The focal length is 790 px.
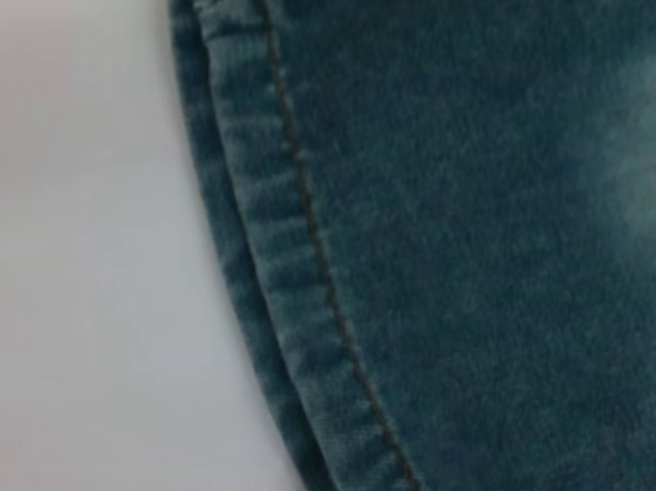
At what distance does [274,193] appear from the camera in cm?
19.4

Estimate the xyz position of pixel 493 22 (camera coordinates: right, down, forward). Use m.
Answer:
(0.040, -0.054, 0.194)

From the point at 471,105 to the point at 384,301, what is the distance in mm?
52

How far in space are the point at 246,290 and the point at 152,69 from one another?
6.1 cm

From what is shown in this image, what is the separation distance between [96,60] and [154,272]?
56 mm

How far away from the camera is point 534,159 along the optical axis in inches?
7.64

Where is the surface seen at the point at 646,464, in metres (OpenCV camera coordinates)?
(0.074, 0.051, 0.187)

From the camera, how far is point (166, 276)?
7.68 inches

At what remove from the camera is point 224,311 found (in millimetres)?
194

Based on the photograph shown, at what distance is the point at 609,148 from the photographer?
0.640 feet

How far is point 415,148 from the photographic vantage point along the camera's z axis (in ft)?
0.637

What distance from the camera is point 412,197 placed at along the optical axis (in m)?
0.193

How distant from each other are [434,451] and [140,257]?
8.6 cm

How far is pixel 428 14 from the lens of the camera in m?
0.194

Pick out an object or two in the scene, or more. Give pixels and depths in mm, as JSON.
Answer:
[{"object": "shorts", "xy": [283, 275], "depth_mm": 193}]
